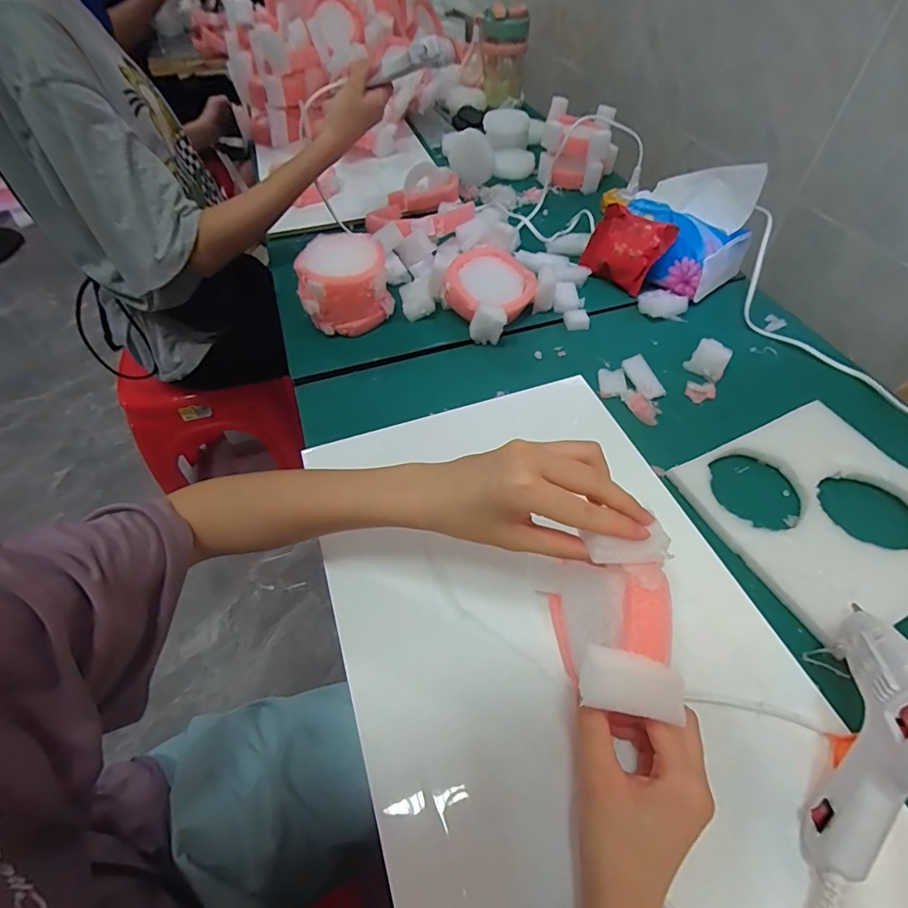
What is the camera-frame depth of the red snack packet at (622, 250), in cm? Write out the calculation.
Edges: (671, 223), (629, 295)
True size parallel to the image plane ≈ 10.4 cm
Apparent size = √((671 − 629)² + (295 − 223)²) = 83 px
Focal length ≈ 470 px
Distance from the camera = focal length × true size / apparent size = 470 × 10.4 / 83 = 58.9 cm
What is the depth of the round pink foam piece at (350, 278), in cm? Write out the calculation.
Edges: (349, 232), (349, 337)
True size parallel to the image plane ≈ 12.2 cm
Apparent size = 337 − 232 = 105 px
Distance from the camera = focal length × true size / apparent size = 470 × 12.2 / 105 = 54.6 cm
